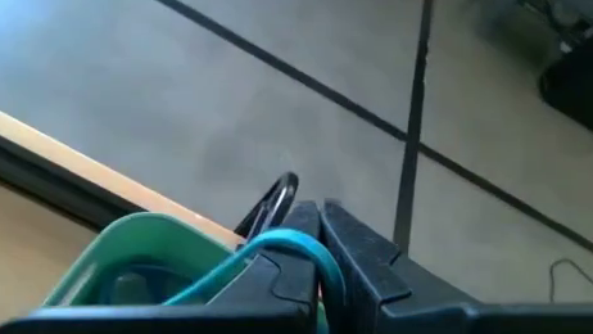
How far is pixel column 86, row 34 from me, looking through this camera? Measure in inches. I'd estimate 55 inches.
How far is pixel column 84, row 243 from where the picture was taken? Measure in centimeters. I'd estimate 25 centimeters.
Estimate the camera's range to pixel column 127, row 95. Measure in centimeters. It's 134 centimeters away.
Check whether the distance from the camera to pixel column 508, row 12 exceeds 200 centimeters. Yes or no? Yes.
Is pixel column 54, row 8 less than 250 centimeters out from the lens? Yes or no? Yes.
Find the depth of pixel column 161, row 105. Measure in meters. Around 1.38 meters.
